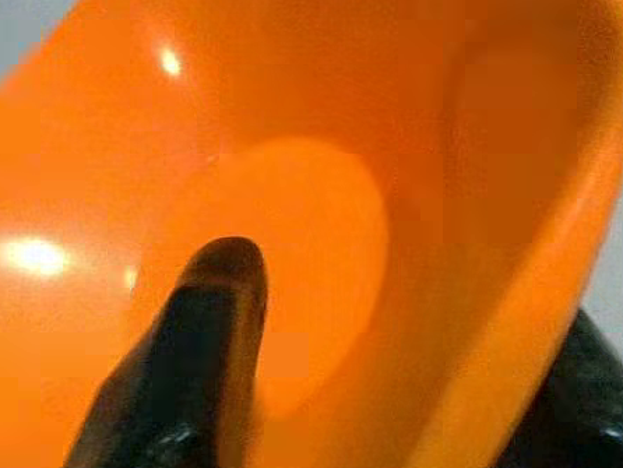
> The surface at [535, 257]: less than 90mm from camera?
Yes
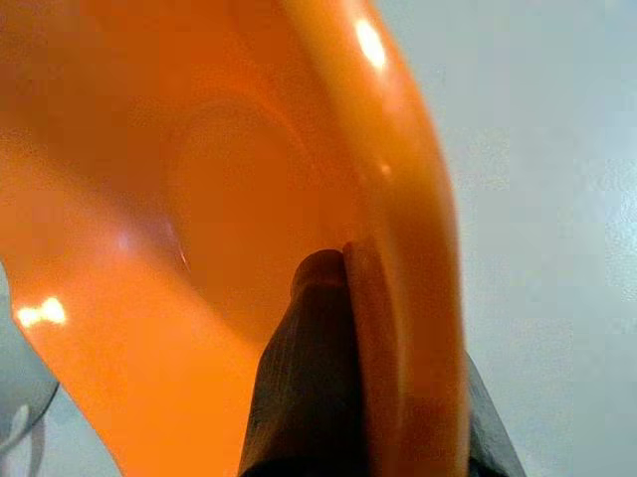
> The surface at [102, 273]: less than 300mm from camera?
Yes
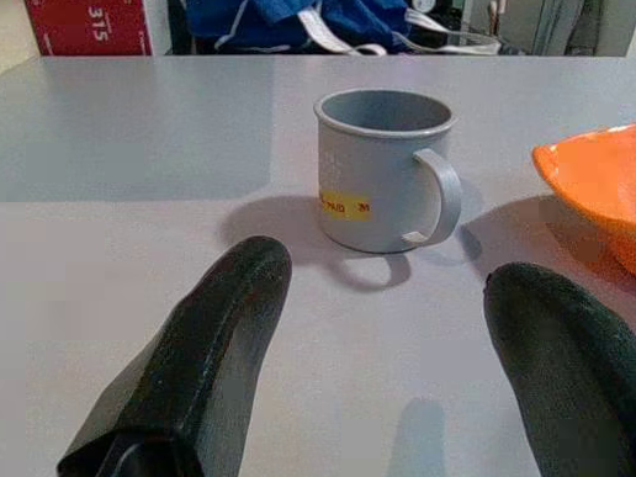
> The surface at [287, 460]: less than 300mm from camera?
Yes
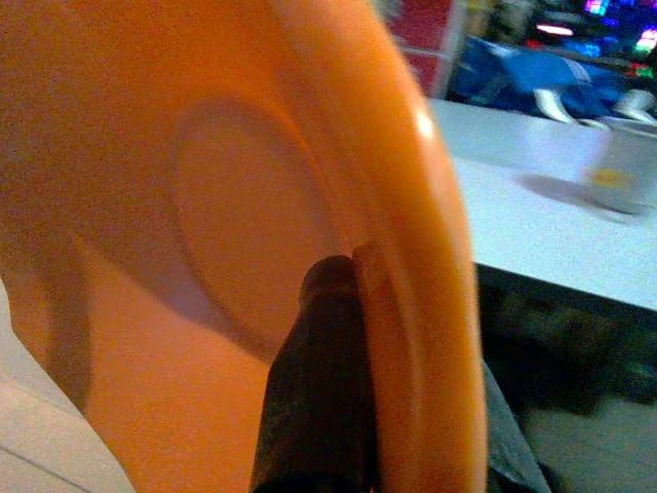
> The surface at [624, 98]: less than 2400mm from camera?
Yes
